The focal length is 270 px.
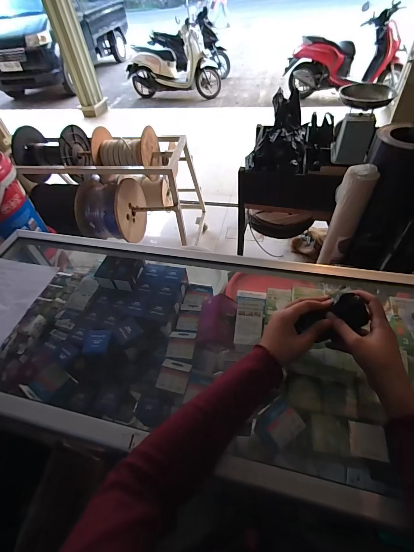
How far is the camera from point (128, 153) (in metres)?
1.46

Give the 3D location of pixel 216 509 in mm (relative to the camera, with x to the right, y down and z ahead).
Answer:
(13, 302, 353)

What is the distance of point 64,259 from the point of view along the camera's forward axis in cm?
130.7

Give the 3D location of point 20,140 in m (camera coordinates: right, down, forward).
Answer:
(-1.024, -0.742, 1.501)

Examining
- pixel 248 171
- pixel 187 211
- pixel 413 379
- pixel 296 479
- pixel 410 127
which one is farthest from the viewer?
pixel 187 211

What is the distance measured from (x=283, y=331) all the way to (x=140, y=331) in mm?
309

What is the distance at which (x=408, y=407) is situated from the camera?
0.30 metres

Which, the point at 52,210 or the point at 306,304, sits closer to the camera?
the point at 306,304

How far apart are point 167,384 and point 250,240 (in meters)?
1.65

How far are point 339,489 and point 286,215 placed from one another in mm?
1758

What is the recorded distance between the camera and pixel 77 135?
5.076 feet

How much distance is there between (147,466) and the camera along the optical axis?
30.2 centimetres

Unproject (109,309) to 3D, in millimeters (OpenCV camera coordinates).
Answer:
(-225, 77, 634)

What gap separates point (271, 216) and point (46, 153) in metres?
1.48

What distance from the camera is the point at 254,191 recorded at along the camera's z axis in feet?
5.18

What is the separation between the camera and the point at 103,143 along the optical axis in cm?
145.2

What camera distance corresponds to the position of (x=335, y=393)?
0.52m

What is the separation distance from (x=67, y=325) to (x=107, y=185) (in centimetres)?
112.0

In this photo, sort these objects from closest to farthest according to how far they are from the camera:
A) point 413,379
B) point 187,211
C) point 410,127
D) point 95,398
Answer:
point 413,379 → point 95,398 → point 410,127 → point 187,211

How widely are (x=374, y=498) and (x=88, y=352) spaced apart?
1.670 ft

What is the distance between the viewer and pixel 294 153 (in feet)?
4.85

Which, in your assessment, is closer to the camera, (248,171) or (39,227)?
(39,227)
